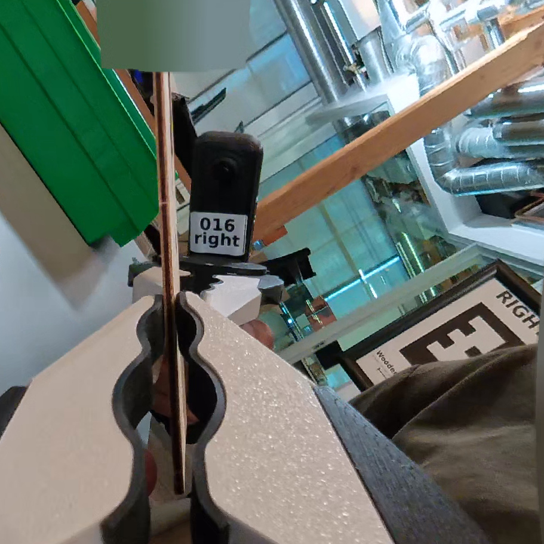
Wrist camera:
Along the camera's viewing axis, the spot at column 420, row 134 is 120 in out.
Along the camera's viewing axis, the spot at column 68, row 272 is 14 in out.
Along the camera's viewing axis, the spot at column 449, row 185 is 164 in out.
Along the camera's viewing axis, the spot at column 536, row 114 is 124 in out.
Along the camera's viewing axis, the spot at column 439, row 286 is 177 in out.
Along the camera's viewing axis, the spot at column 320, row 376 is 176 in out.
